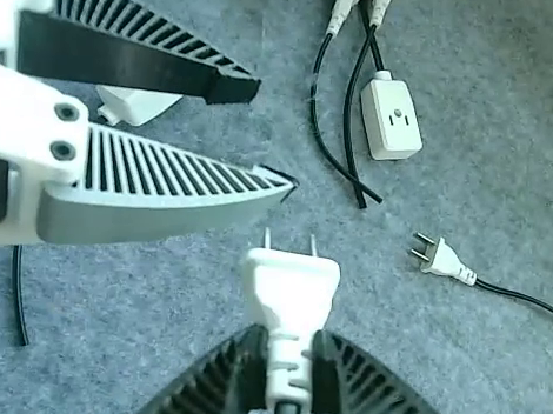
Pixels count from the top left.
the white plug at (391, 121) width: 32 millimetres
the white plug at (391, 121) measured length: 55 millimetres
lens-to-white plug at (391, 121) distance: 325 millimetres
